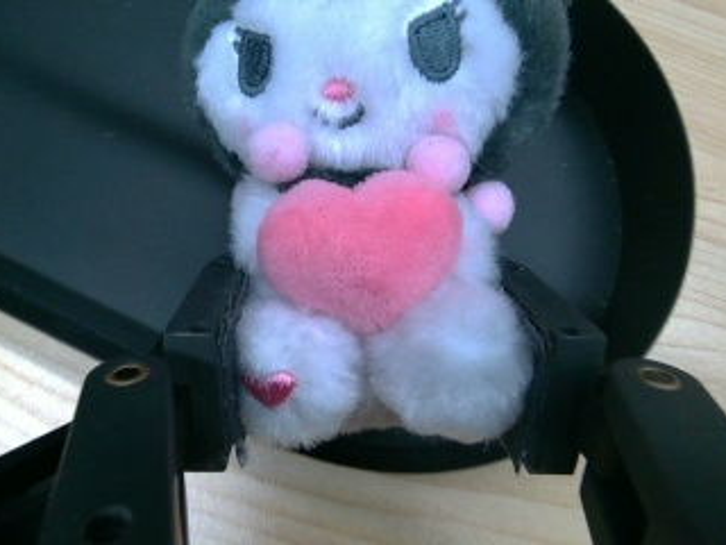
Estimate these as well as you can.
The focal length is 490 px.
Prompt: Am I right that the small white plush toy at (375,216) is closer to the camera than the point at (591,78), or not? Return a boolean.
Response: true

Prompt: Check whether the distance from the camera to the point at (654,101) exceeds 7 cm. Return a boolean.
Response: true

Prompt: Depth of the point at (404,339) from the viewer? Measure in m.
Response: about 0.067 m

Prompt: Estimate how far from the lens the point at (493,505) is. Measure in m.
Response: about 0.143 m

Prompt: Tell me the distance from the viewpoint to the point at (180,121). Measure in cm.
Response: about 15.5 cm

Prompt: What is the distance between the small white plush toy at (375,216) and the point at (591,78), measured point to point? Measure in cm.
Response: about 13.5 cm

